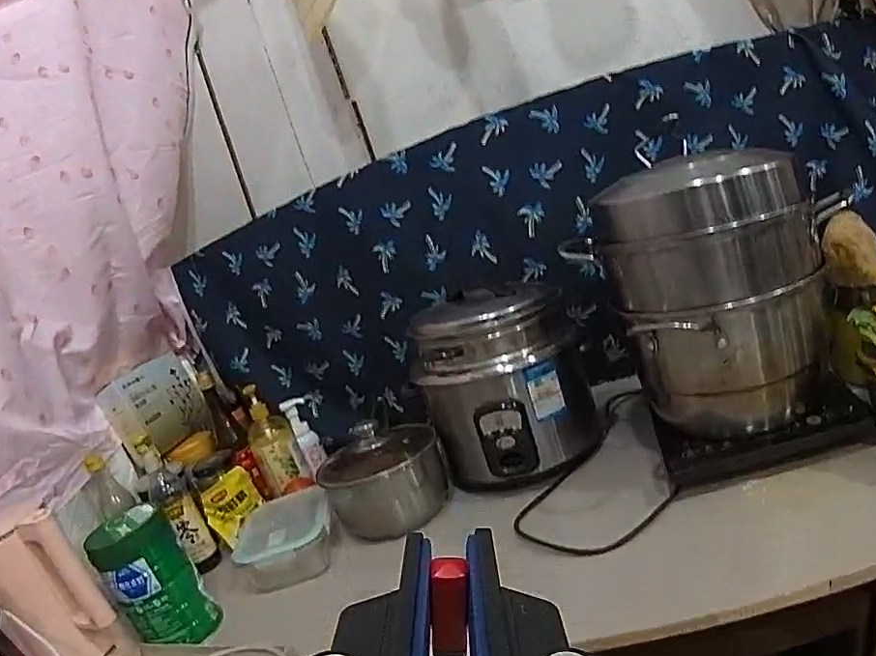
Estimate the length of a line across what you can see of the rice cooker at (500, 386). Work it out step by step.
Real size ~ 22.3 cm
Edges: (431, 415), (578, 354)
Size in the image = sqrt((578 - 431)**2 + (415 - 354)**2) = 159 px
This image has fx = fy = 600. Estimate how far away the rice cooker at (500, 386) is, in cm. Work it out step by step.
Depth = focal length * real size / size in the image = 600 * 22.3 / 159 = 84.2 cm
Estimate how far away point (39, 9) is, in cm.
71.1
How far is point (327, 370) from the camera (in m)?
1.19
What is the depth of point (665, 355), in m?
0.67
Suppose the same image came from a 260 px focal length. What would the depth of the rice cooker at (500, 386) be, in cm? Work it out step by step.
Depth = focal length * real size / size in the image = 260 * 22.3 / 159 = 36.5 cm
